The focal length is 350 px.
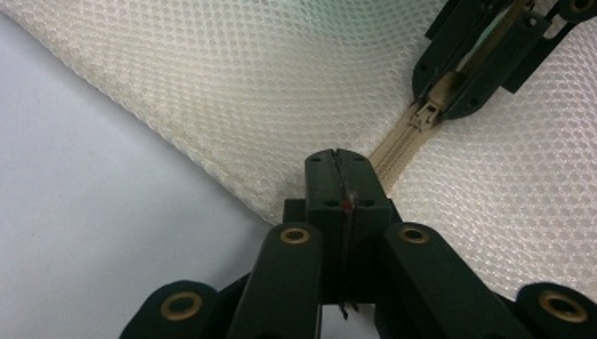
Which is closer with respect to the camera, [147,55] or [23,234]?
[23,234]

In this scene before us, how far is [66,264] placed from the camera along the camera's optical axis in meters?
0.100

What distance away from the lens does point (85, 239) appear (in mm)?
104

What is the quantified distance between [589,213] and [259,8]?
14.3 cm

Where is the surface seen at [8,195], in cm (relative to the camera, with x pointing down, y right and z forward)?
(0.8, -9.1, 10.8)

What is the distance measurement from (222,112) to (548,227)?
115mm

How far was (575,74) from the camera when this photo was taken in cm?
14.0

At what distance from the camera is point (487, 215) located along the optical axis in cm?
10.7

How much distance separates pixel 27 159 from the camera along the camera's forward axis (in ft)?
0.378

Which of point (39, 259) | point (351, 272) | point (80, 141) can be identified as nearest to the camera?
point (351, 272)

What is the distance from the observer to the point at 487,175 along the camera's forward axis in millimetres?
117

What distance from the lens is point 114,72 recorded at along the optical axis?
129 millimetres

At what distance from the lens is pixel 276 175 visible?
10.3 centimetres

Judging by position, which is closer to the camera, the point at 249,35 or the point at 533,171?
the point at 533,171

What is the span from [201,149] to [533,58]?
11.2 cm

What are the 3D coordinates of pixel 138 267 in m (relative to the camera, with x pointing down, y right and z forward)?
(0.029, -0.047, 0.101)

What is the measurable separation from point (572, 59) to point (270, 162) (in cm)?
13.4
